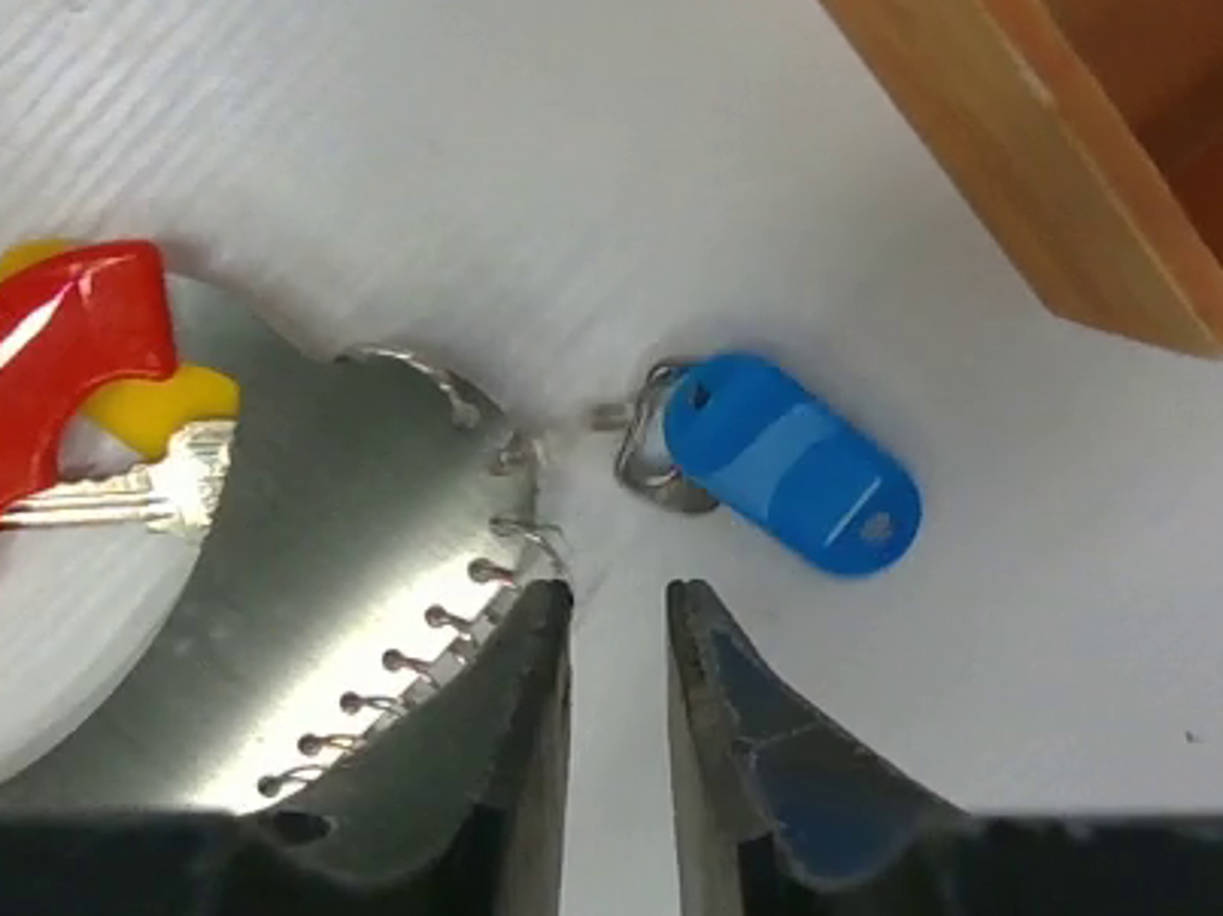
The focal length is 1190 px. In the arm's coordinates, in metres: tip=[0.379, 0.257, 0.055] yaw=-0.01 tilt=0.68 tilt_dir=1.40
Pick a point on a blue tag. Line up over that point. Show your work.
Blue tag: at (745, 432)
Spot straight below the gripper: (585, 513)
Gap right in the picture ≈ 0.024 m
Gap up in the picture ≈ 0.014 m
Picture right, in the arm's axes = (cos(yaw), sin(yaw)) = (cos(-0.01), sin(-0.01)) = (1.000, -0.010)
Picture up, in the arm's axes = (-sin(yaw), cos(yaw)) = (0.010, 1.000)
Move = gap right × picture right + gap up × picture up = 0.024 × (1.000, -0.010) + 0.014 × (0.010, 1.000) = (0.024, 0.014) m
Target = tip + move = (0.379, 0.257) + (0.024, 0.014) = (0.403, 0.271) m
Length of the move = √(0.024² + 0.014²) = 0.028 m
Lined up already (within 0.02 m)? 0.028 ≥ 0.02, so no
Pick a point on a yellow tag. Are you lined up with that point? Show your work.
Yellow tag: at (138, 410)
Spot straight below the gripper: (585, 513)
Gap right in the picture ≈ -0.067 m
Gap up in the picture ≈ 0.018 m
Picture right, in the arm's axes = (cos(yaw), sin(yaw)) = (cos(-0.01), sin(-0.01)) = (1.000, -0.010)
Picture up, in the arm's axes = (-sin(yaw), cos(yaw)) = (0.010, 1.000)
Move = gap right × picture right + gap up × picture up = -0.067 × (1.000, -0.010) + 0.018 × (0.010, 1.000) = (-0.067, 0.019) m
Target = tip + move = (0.379, 0.257) + (-0.067, 0.019) = (0.312, 0.276) m
Length of the move = √((-0.067)² + 0.019²) = 0.070 m
Lined up (within 0.02 m)? 0.070 ≥ 0.02, so no
